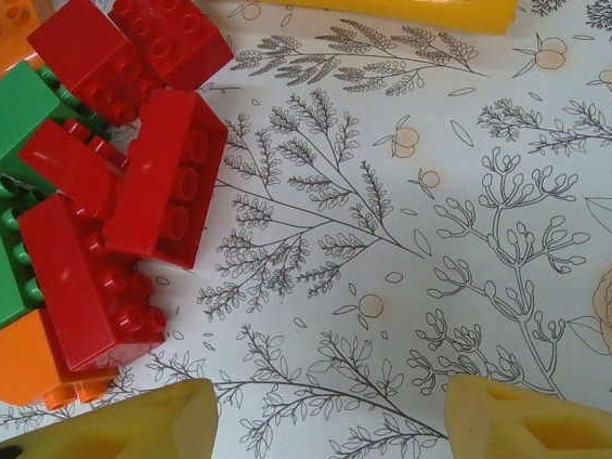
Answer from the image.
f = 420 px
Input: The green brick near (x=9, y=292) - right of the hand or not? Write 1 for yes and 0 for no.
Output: 0
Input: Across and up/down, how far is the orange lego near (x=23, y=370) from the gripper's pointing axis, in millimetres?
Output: Move the gripper 104 millimetres left and 31 millimetres down.
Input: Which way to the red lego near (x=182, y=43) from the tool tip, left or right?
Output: It's left for the red lego near (x=182, y=43).
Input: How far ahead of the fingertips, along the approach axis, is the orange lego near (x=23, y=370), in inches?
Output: Around 1.6 inches to go.
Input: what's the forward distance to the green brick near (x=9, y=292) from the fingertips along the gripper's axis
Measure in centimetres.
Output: Around 5.9 centimetres forward.
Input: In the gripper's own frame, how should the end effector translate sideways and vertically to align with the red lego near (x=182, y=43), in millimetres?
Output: To center the red lego near (x=182, y=43) on the tool axis, the gripper moves 61 millimetres left and 70 millimetres up.
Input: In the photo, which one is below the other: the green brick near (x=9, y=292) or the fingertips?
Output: The fingertips appear below the green brick near (x=9, y=292) in the photo.
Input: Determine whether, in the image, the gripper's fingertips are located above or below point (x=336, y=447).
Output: The gripper's fingertips appear above point (x=336, y=447) in the image.
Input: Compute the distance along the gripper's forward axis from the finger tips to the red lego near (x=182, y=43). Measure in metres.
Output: Around 0.128 metres forward.
